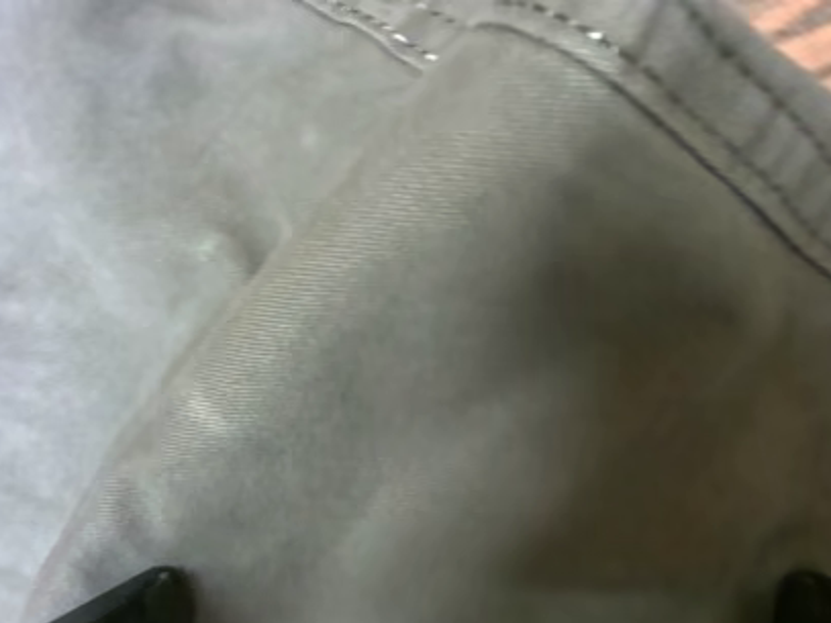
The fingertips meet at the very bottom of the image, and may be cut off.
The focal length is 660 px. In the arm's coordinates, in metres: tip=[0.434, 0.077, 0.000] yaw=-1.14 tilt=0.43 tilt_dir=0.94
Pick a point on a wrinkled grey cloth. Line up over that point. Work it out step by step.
Wrinkled grey cloth: pixel (625, 360)
Going straight down, the gripper lands at: (490, 589)
Offset right in the picture ≈ 0.019 m
Offset up in the picture ≈ 0.035 m
Picture right, in the arm's axes = (cos(yaw), sin(yaw)) = (cos(-1.14), sin(-1.14)) = (0.418, -0.909)
Picture up, in the arm's axes = (-sin(yaw), cos(yaw)) = (0.909, 0.418)
Move = offset right · picture right + offset up · picture up = 0.019 · (0.418, -0.909) + 0.035 · (0.909, 0.418) = (0.040, -0.003) m
Target = tip + move = (0.434, 0.077) + (0.040, -0.003) = (0.474, 0.074) m
Length of the move = √(0.040² + (-0.003)²) = 0.040 m
Lined up before moving (within 0.02 m)? 0.040 ≥ 0.02, so no
